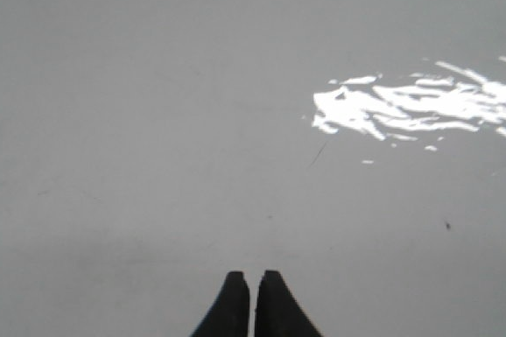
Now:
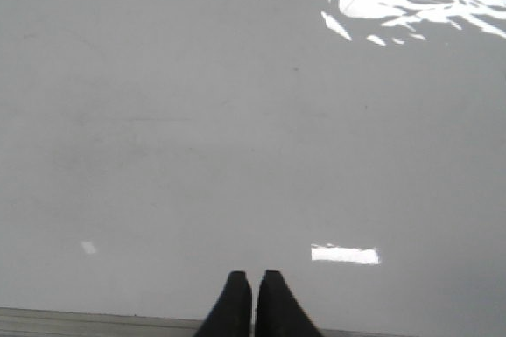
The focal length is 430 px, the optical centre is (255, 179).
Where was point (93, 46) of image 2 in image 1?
[90, 202]
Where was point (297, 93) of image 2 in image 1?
[267, 240]
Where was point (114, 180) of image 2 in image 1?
[102, 326]
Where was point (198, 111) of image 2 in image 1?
[181, 258]
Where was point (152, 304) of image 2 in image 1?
out of view
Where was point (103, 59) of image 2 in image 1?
[99, 213]
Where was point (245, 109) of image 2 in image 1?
[222, 256]
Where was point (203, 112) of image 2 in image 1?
[185, 259]
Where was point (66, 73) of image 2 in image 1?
[65, 226]
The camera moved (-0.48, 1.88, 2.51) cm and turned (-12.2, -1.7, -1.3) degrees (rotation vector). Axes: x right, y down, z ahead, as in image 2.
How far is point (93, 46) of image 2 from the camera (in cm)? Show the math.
Same point in image 1: (90, 202)
Lens distortion: small
Without the rotation = (90, 202) rotated by (12.2, 1.7, 1.3) degrees = (103, 106)
Parallax in y = 106 - 46 = 60 px
Pixels from centre = 106 - 179 = -73 px
Depth = (focal length × move down - pixels from centre × move ahead) / parallax = (430 × 1.88 - (-73) × 2.51) / 60 = (808.4 - (-183.23)) / 60 = 991.63 / 60 = 16.5 cm
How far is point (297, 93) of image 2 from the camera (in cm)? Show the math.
Same point in image 1: (267, 240)
Lens distortion: small
Without the rotation = (267, 240) rotated by (12.2, 1.7, 1.3) degrees = (279, 148)
Parallax in y = 148 - 93 = 55 px
Pixels from centre = 148 - 179 = -31 px
Depth = (focal length × move down - pixels from centre × move ahead) / parallax = (430 × 1.88 - (-31) × 2.51) / 55 = (808.4 - (-77.81)) / 55 = 886.21 / 55 = 16.1 cm
